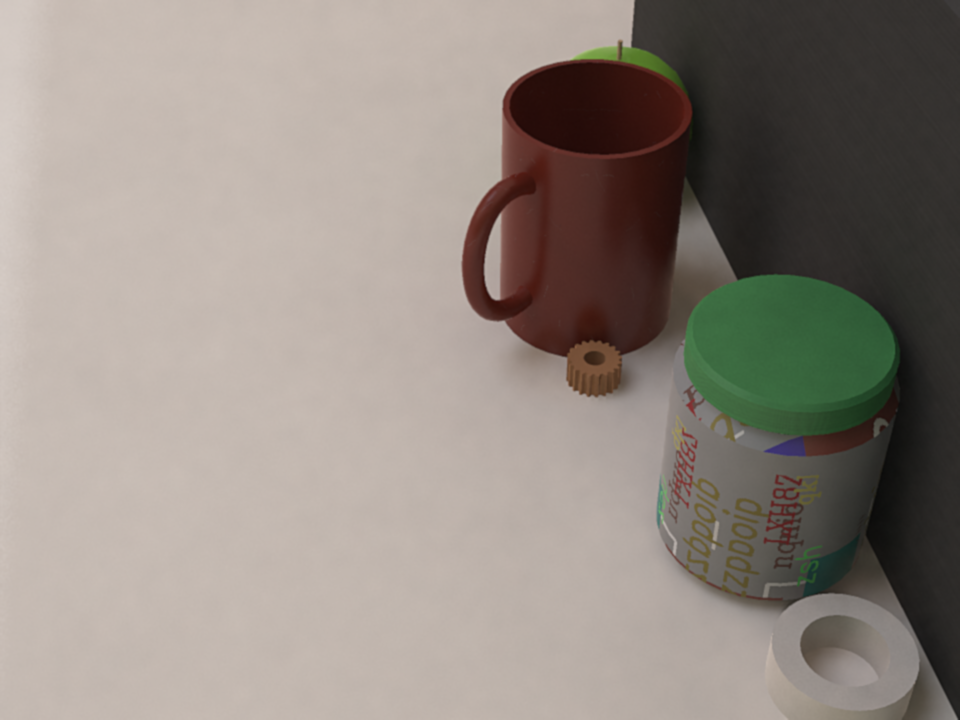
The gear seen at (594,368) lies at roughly 25.8 inches from the camera.
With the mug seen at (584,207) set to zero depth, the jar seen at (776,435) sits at -4.3 inches.
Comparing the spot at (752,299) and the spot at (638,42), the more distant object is the spot at (638,42).
